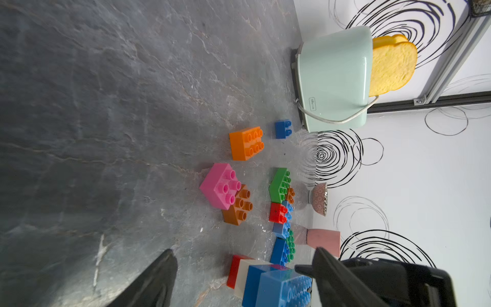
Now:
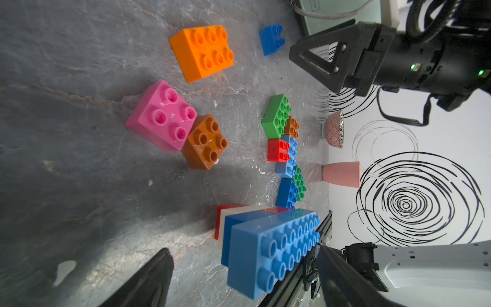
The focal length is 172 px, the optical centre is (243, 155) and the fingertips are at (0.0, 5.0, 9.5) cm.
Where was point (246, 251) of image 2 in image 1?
[271, 295]
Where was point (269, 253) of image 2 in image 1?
[287, 298]
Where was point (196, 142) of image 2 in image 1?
[236, 205]
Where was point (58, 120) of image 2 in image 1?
[173, 183]
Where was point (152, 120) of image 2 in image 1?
[222, 190]
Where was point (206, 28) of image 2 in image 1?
[252, 129]
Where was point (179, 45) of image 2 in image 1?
[235, 139]
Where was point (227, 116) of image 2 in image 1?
[249, 183]
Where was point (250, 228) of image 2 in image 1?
[275, 277]
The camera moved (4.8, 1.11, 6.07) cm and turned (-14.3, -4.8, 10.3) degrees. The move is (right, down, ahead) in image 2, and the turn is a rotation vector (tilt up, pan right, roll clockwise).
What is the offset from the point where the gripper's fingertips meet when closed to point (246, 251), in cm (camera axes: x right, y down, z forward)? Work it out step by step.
In image 1: (271, 295)
Lens distortion: small
Without the rotation = (271, 295) rotated by (14.3, 4.8, -10.3) degrees = (299, 230)
Disparity in x = 299 - 246 = 53 px
Pixels from centre = 299 - 243 = 56 px
Depth = (focal length * move right - pixels from centre * move ahead) / disparity = (172 * 4.8 - 56 * 6.07) / 53 = (825.6 - 339.92) / 53 = 485.68 / 53 = 9.2 cm
Right of the camera ≈ 0.2 cm
Down from the camera ≈ 4.8 cm
From the fingertips = (right, down, depth) - fingertips = (0.2, 4.8, 9.2) - (0.0, 5.0, 9.5) = (0.2, -0.2, -0.3) cm
Would the fingertips close on that exact spot? yes
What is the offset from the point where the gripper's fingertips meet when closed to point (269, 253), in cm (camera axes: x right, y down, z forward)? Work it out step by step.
In image 1: (287, 298)
Lens distortion: small
Without the rotation = (287, 298) rotated by (14.3, 4.8, -10.3) degrees = (314, 230)
Disparity in x = 314 - 269 = 45 px
Pixels from centre = 314 - 243 = 71 px
Depth = (focal length * move right - pixels from centre * move ahead) / disparity = (172 * 4.8 - 71 * 6.07) / 45 = (825.6 - 430.97) / 45 = 394.63 / 45 = 8.8 cm
Right of the camera ≈ 1.3 cm
Down from the camera ≈ 4.7 cm
From the fingertips = (right, down, depth) - fingertips = (1.3, 4.7, 8.8) - (0.0, 5.0, 9.5) = (1.3, -0.3, -0.7) cm
Would the fingertips close on that exact spot? yes
